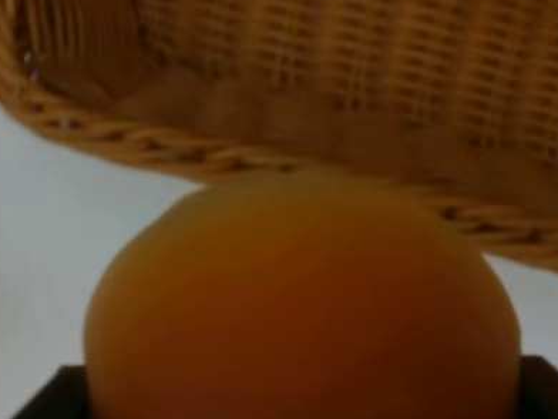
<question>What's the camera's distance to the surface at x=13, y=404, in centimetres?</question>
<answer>~32.0 centimetres</answer>
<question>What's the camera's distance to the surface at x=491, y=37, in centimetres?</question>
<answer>~30.1 centimetres</answer>
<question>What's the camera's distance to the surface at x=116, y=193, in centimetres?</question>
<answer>~32.5 centimetres</answer>
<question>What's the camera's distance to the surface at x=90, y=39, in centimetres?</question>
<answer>~26.5 centimetres</answer>
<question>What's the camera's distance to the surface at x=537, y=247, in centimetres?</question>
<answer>~24.7 centimetres</answer>
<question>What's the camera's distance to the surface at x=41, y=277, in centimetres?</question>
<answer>~32.2 centimetres</answer>
